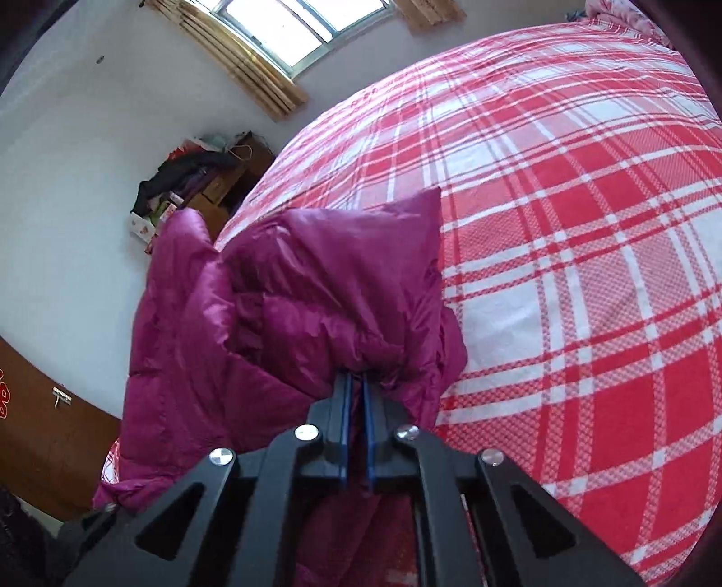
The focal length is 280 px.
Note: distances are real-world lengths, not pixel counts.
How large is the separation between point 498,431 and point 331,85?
95.89 inches

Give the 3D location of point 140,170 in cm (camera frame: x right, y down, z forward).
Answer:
(-187.4, -117.9, 163.4)

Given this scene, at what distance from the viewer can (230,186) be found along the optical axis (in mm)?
1884

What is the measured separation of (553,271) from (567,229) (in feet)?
0.098

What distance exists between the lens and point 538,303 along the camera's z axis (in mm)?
111

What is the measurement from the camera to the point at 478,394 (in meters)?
0.112

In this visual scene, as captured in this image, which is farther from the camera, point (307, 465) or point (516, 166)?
point (516, 166)

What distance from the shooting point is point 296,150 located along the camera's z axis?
0.630 meters

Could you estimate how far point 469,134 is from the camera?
8.67 inches

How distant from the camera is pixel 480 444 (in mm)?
99

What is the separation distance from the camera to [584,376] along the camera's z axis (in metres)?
0.082

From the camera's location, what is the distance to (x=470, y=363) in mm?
122

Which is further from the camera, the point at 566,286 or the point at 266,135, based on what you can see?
the point at 266,135

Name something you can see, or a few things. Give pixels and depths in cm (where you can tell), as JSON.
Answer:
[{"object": "jacket", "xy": [325, 294]}, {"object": "sheet", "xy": [586, 270], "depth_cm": 9.7}, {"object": "brown door", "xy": [40, 428]}]

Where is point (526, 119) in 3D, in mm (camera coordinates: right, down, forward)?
(159, -174, 177)

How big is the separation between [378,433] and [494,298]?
0.094 m

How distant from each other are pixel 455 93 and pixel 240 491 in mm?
475

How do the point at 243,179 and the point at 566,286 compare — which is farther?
the point at 243,179
